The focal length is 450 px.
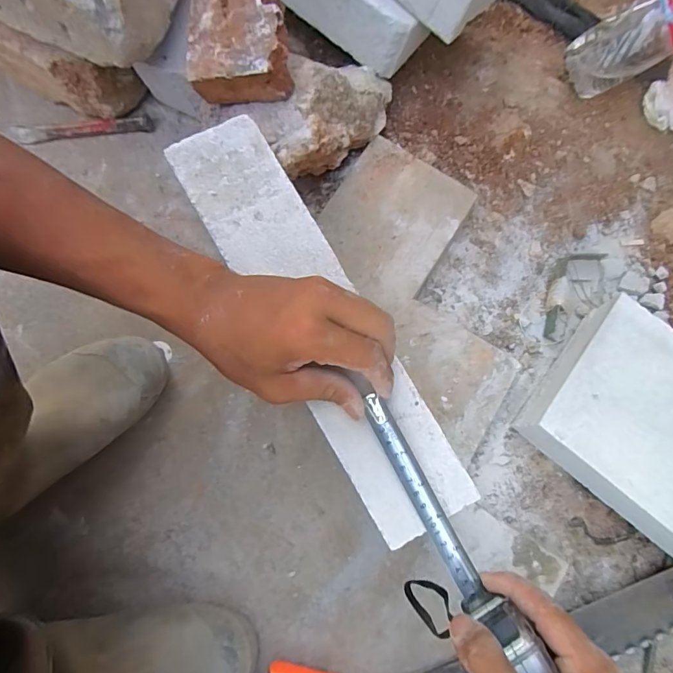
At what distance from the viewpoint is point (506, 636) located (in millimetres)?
254

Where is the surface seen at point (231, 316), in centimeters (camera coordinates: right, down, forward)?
(-6.2, -1.2, 29.3)

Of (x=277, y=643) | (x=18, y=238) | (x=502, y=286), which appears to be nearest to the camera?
(x=18, y=238)

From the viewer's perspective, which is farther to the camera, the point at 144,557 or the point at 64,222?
the point at 144,557

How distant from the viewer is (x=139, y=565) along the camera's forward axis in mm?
511

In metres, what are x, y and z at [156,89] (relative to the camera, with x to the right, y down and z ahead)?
(-0.212, -0.302, 0.593)

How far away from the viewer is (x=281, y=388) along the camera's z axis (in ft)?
0.99

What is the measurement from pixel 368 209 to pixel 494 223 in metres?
0.18

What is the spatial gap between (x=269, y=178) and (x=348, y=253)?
0.664ft

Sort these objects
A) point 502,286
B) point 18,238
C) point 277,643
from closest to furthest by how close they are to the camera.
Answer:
point 18,238 < point 277,643 < point 502,286

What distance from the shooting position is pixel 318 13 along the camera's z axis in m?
0.56

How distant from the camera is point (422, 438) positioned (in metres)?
0.32

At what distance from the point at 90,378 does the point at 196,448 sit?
12.7 cm

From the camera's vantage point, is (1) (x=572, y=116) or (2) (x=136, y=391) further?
(1) (x=572, y=116)

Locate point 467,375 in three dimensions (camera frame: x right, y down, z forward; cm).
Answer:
(15.7, 4.5, 51.7)

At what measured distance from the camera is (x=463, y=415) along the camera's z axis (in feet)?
1.67

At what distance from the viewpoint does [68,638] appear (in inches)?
17.45

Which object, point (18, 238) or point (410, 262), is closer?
point (18, 238)

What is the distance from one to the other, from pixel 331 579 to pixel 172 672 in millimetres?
159

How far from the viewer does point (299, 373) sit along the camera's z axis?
0.31 metres

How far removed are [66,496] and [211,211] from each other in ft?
1.22

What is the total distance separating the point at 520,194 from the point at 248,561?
1.866 ft

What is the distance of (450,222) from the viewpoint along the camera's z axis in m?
0.55
